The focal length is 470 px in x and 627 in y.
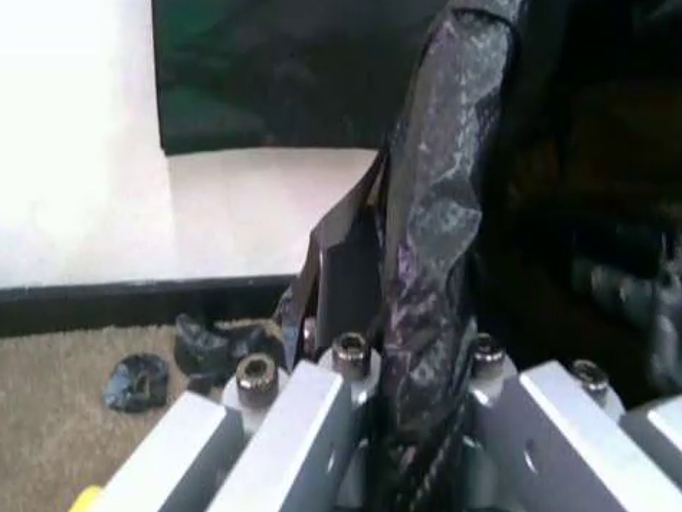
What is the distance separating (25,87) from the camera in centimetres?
35.3

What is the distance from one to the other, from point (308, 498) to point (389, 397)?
0.87 inches

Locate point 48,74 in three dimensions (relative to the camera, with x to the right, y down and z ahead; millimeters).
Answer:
(-223, -104, 353)

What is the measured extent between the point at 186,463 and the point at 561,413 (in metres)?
0.057

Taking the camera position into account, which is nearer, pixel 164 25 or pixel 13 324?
pixel 164 25

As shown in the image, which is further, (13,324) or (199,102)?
(13,324)

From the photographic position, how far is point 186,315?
1.743 feet

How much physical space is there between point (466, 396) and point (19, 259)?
48.2 centimetres

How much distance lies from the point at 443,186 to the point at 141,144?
38.4 cm

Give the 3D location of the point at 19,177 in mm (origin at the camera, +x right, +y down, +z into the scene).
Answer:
(-271, -50, 392)

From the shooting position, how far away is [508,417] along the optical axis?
0.082 meters

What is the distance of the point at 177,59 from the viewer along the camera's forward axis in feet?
1.136

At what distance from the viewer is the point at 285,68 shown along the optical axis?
0.370 m

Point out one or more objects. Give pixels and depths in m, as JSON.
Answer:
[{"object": "bag", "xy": [446, 176], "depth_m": 0.086}]

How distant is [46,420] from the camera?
1.486 feet

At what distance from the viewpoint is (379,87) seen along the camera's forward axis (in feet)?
1.312

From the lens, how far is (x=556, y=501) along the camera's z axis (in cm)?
7.2

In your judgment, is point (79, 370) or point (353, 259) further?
point (79, 370)
